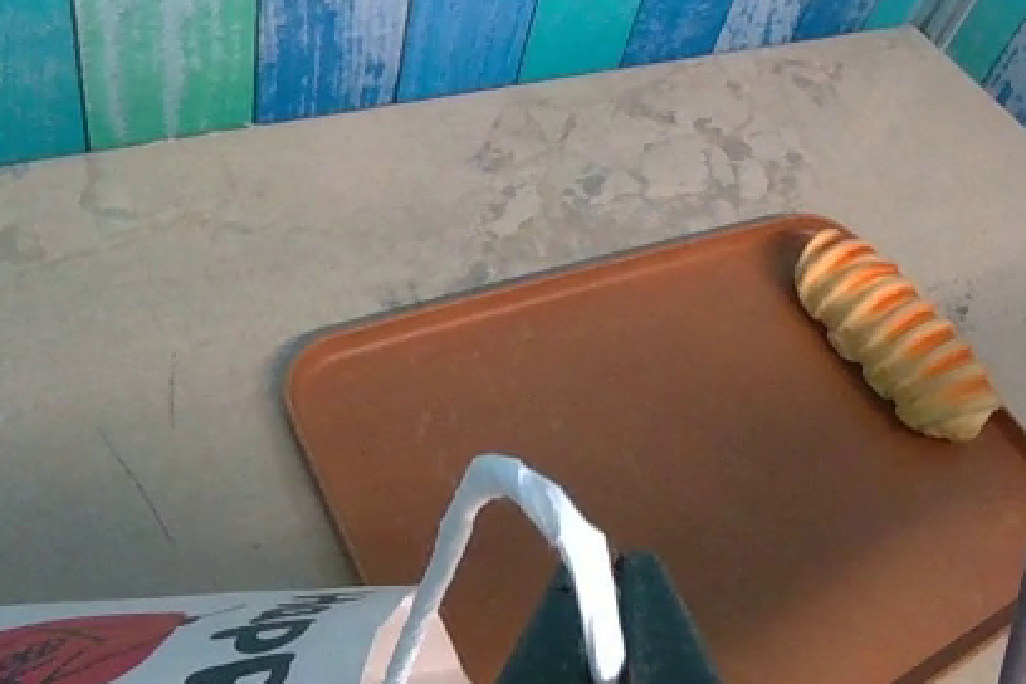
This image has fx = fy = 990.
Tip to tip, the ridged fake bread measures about 14.1 cm.
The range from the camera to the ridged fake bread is 54.6 cm.
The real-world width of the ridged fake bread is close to 5.6 cm.
